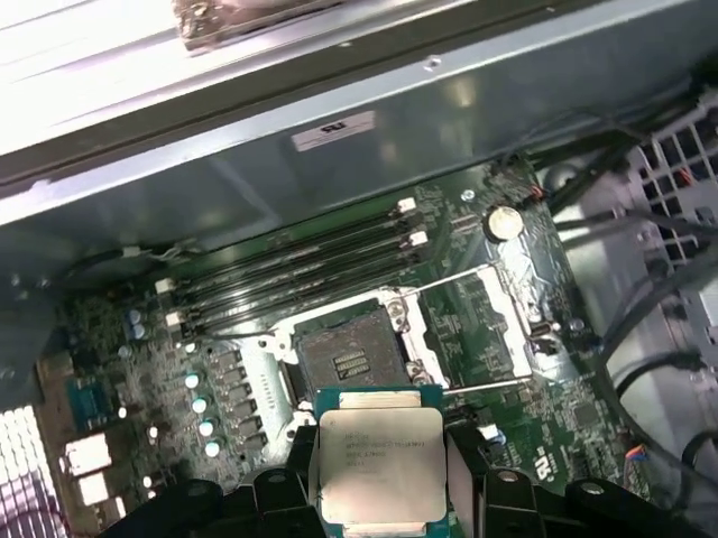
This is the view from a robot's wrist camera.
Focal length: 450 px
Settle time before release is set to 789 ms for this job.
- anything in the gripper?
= yes, a CPU with a silver lid
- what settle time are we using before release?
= 789 ms
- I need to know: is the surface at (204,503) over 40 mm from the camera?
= Yes
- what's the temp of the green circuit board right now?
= can't tell from the photo
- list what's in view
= motherboard, open CPU socket, processor, memory slots, coin cell battery, black cables, metal case, gripper fingers
